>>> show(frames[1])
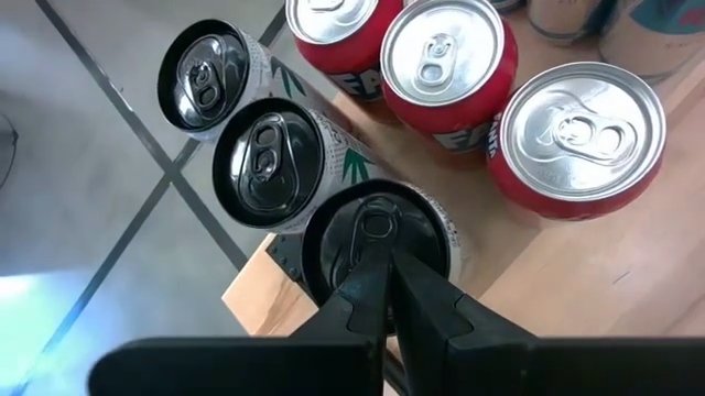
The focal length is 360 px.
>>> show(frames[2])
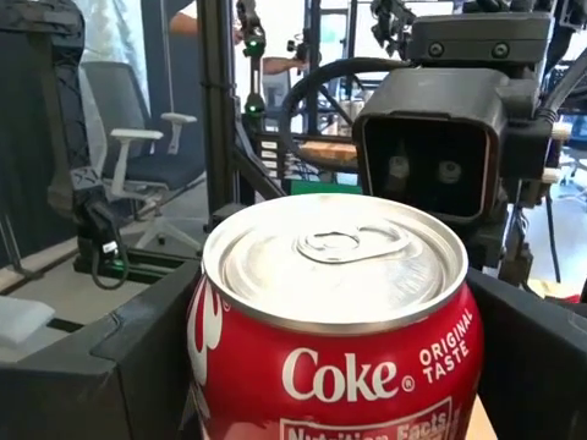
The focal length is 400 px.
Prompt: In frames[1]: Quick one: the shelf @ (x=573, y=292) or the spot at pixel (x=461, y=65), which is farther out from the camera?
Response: I think the shelf @ (x=573, y=292).

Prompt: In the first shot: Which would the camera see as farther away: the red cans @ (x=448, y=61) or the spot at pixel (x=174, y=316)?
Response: The spot at pixel (x=174, y=316) is the more distant one.

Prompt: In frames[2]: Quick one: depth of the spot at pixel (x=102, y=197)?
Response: Approximately 65.8 cm.

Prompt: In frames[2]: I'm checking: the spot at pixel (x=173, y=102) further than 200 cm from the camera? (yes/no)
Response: Yes.

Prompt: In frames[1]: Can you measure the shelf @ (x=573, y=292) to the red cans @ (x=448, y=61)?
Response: Somewhere around 30.6 cm.

